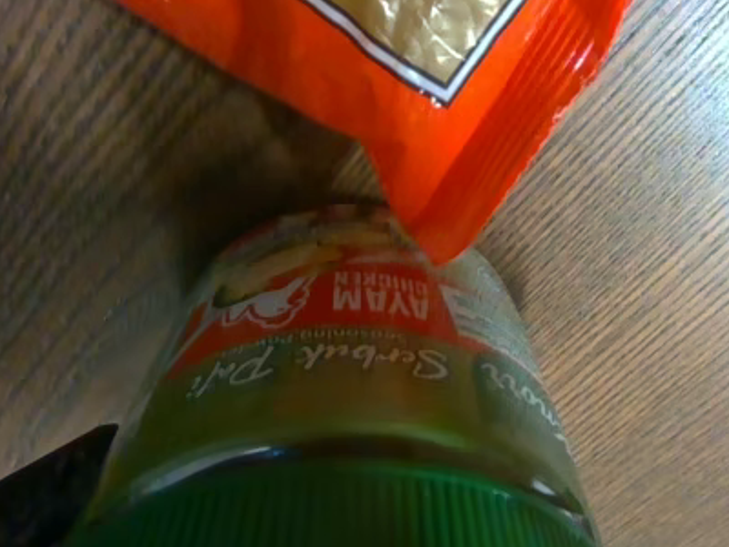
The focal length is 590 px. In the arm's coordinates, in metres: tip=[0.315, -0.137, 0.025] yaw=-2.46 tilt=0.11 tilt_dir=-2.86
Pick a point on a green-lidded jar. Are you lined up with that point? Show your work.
Green-lidded jar: pixel (341, 440)
Where the gripper would land: (426, 328)
Offset right in the image ≈ -0.012 m
Offset up in the image ≈ 0.031 m, ignoring height (the point only appears below the landing spot because of the viewpoint)
Image right, in the arm's axes = (cos(yaw), sin(yaw)) = (cos(-2.46), sin(-2.46)) = (-0.777, -0.630)
Image up, in the arm's axes = (-sin(yaw), cos(yaw)) = (0.630, -0.777)
Move = offset right × image right + offset up × image up = -0.012 × (-0.777, -0.630) + 0.031 × (0.630, -0.777) = (0.029, -0.017) m
Target = tip + move = (0.315, -0.137) + (0.029, -0.017) = (0.344, -0.154) m
Distance to move = √(0.029² + (-0.017)²) = 0.034 m
Lined up (within 0.02 m)? 0.034 ≥ 0.02, so no
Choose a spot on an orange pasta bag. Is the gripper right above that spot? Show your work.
Orange pasta bag: pixel (421, 22)
Where the gripper would land: (426, 328)
Offset right in the image ≈ -0.003 m
Offset up in the image ≈ 0.065 m
Image right, in the arm's axes = (cos(yaw), sin(yaw)) = (cos(-2.46), sin(-2.46)) = (-0.777, -0.630)
Image up, in the arm's axes = (-sin(yaw), cos(yaw)) = (0.630, -0.777)
Move = offset right × image right + offset up × image up = -0.003 × (-0.777, -0.630) + 0.065 × (0.630, -0.777) = (0.043, -0.049) m
Target = tip + move = (0.315, -0.137) + (0.043, -0.049) = (0.358, -0.186) m
Distance to move = √(0.043² + (-0.049)²) = 0.065 m
Lined up (within 0.02 m)? 0.065 ≥ 0.02, so no
